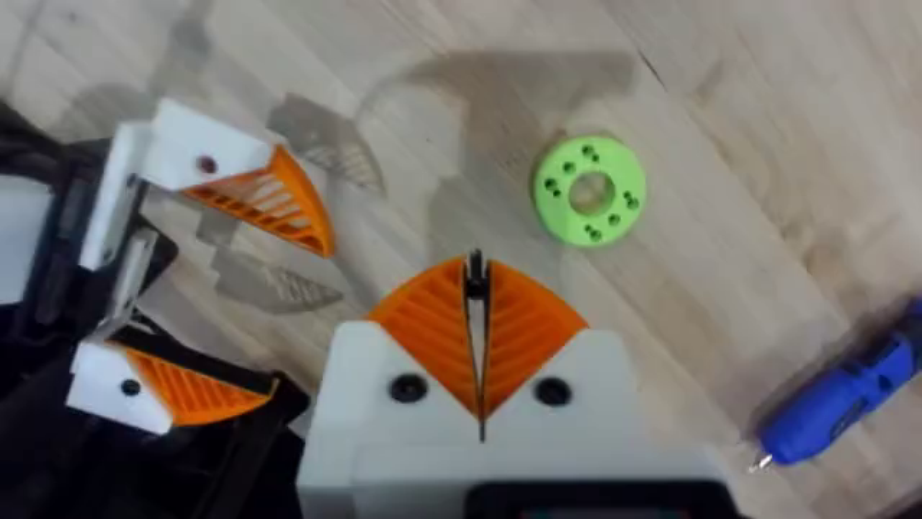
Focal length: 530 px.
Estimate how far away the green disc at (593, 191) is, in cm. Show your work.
Physical span ≈ 8.8 cm
Opposite edges: (533, 191), (644, 191)
Span in pixels = 644 - 533 = 111 px
Depth = focal length × physical span / span in pixels = 530 × 8.8 / 111 = 42.0 cm
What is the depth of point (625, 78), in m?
0.412
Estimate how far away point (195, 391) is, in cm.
28.6
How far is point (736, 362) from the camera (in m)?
0.495
